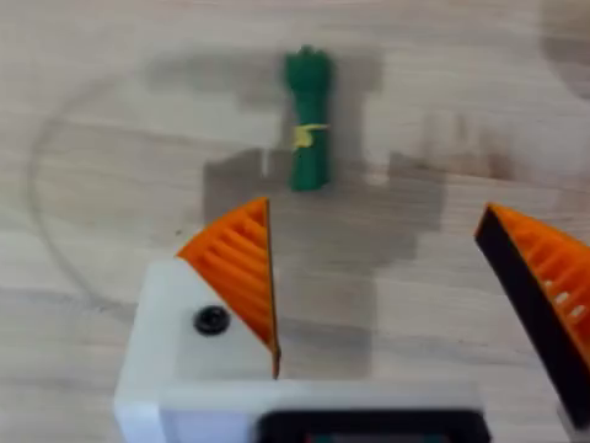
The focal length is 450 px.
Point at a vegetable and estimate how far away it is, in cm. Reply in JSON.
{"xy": [307, 118], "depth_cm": 32.6}
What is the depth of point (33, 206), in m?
0.34
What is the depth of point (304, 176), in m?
0.33
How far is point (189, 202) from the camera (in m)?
0.34
